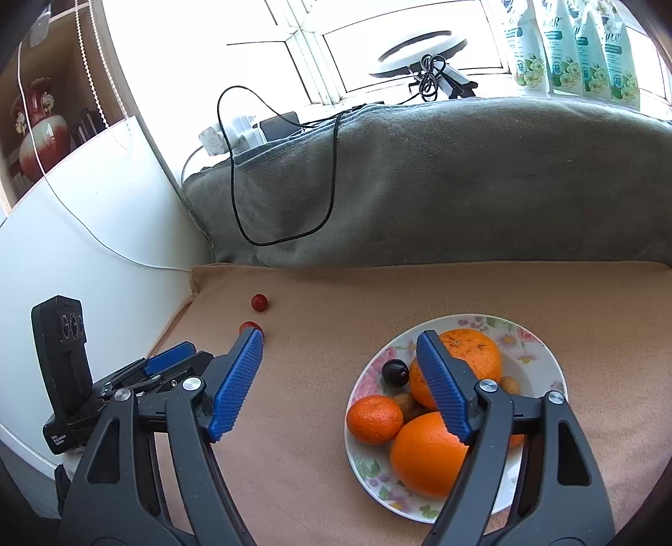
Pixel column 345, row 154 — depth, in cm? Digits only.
25.0
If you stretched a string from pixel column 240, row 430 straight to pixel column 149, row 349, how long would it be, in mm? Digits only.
294
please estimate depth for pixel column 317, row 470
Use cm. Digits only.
17.6
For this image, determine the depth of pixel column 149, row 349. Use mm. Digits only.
379
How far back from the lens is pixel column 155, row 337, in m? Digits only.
0.395
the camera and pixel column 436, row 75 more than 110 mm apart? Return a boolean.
true
